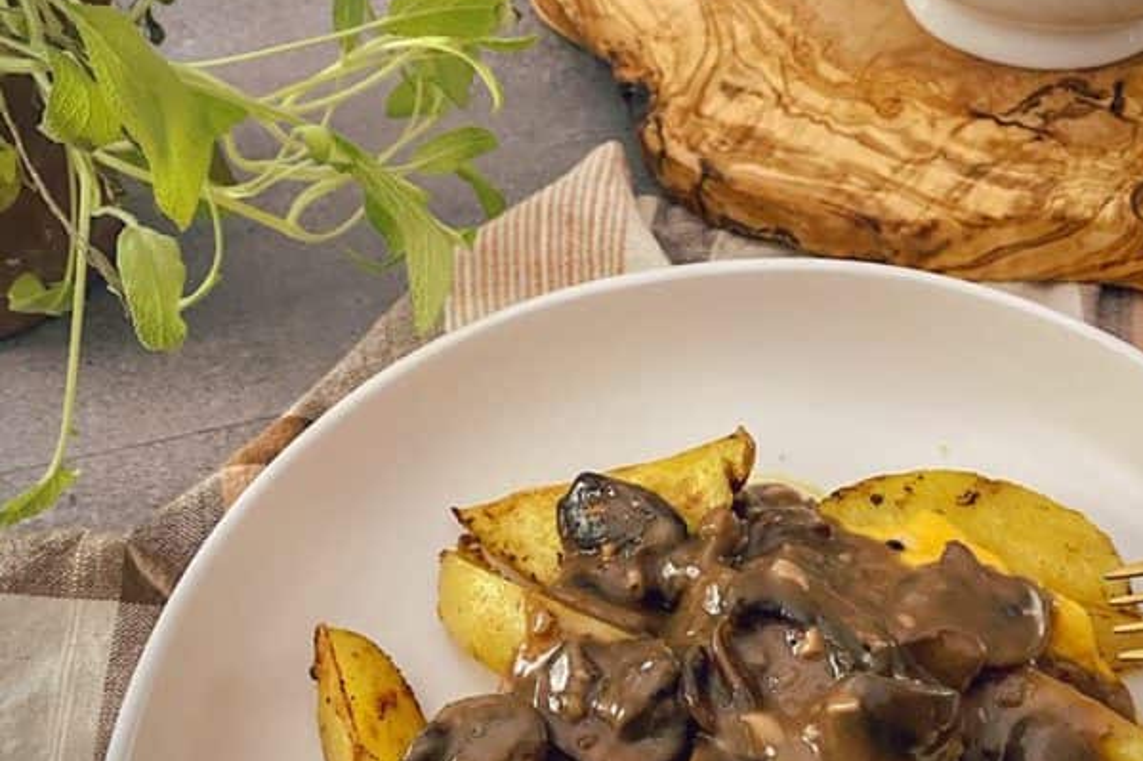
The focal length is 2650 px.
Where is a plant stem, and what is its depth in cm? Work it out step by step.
Position in the image: (75, 317)
Edges: (52, 481), (83, 157)
Apparent size = sqrt((83 - 52)**2 + (481 - 157)**2) = 325 px
Physical size ~ 6.9 cm
Distance = focal length * physical size / apparent size = 2650 * 6.9 / 325 = 56.3 cm
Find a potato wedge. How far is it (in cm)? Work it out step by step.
Position in the image: (998, 529)
Edges: (834, 491), (1105, 571)
Apparent size = sqrt((1105 - 834)**2 + (571 - 491)**2) = 283 px
Physical size ~ 6.1 cm
Distance = focal length * physical size / apparent size = 2650 * 6.1 / 283 = 57.1 cm
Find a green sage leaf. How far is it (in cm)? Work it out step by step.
Position in the image: (157, 107)
Edges: (81, 2), (201, 193)
Apparent size = sqrt((201 - 81)**2 + (193 - 2)**2) = 226 px
Physical size ~ 4.5 cm
Distance = focal length * physical size / apparent size = 2650 * 4.5 / 226 = 52.8 cm
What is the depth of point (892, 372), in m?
0.629
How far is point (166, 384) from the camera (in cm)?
69.3
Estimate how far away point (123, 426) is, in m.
0.682
